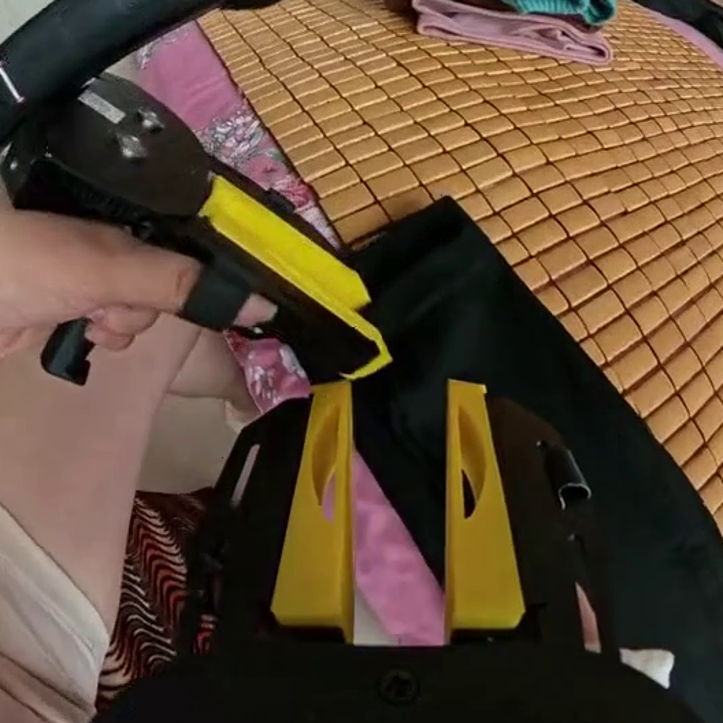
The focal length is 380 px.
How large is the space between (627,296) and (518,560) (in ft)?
0.907

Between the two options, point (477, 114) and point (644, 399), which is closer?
point (644, 399)

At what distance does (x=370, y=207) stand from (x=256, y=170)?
0.118m

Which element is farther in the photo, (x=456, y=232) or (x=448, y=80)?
(x=448, y=80)

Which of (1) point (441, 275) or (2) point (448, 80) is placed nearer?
(1) point (441, 275)

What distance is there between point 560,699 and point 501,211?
315 millimetres

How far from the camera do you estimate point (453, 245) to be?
0.852ft

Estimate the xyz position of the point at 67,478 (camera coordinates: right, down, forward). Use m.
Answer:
(-0.190, 0.070, 0.200)

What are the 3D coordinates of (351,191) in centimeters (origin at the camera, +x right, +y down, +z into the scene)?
(-1.0, -13.8, 29.7)

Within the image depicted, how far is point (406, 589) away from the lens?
0.222 metres

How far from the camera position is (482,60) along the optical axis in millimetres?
360

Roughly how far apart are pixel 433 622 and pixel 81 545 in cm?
23.9

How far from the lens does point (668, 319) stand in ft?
0.814

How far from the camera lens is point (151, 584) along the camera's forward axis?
0.325 meters

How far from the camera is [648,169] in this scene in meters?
0.307

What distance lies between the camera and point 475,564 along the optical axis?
6.3cm

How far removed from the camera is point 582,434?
0.723ft

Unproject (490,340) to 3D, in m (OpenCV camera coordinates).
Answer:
(0.084, -0.015, 0.242)

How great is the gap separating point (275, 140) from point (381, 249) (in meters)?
0.180

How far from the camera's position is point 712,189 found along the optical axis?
0.296 metres
